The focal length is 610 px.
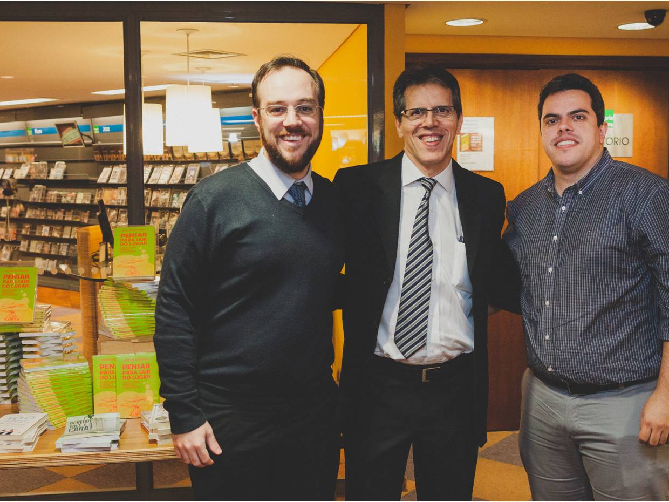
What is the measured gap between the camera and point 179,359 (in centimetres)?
177

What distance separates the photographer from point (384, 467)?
2.07 m

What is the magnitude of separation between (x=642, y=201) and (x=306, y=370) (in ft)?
3.89

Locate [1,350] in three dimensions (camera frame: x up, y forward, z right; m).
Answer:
(-0.44, 2.69, -1.47)

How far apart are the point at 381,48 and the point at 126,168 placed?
149cm

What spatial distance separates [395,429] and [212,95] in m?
2.74

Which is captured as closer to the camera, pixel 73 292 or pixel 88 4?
pixel 88 4

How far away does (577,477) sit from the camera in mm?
2060

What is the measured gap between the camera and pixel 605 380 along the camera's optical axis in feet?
6.34

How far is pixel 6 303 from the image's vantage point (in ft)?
8.69

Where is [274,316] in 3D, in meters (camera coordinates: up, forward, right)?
(-0.19, 1.80, -0.18)

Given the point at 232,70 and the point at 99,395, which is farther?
the point at 232,70

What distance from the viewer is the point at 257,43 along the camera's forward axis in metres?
3.55

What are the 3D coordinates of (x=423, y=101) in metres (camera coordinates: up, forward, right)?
(0.51, 2.08, 0.31)

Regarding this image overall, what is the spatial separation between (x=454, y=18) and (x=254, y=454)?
2.86m

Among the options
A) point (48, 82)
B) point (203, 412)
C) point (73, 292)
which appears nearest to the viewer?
point (203, 412)

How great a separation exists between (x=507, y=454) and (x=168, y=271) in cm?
293

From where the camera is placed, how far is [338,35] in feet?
11.0

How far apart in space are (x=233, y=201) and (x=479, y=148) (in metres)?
2.84

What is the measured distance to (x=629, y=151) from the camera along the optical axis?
438cm

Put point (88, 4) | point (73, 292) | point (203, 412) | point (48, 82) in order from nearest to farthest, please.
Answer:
point (203, 412), point (88, 4), point (73, 292), point (48, 82)

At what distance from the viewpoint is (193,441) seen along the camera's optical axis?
5.75 feet
